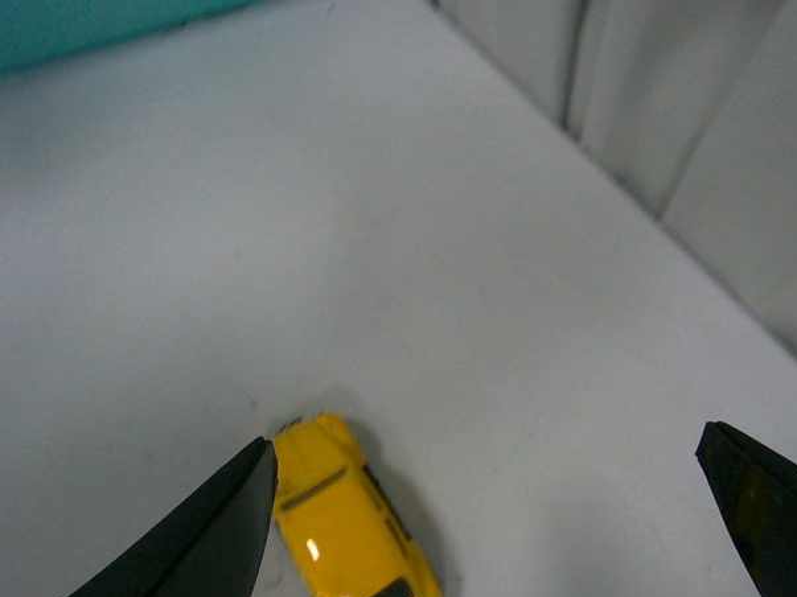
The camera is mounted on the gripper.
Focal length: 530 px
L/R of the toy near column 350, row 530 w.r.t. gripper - Left
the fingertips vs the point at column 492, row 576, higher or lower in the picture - Higher
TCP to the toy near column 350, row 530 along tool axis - 0.055 m
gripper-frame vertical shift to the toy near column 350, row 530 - 0.095 m down
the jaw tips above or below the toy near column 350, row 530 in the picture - Above
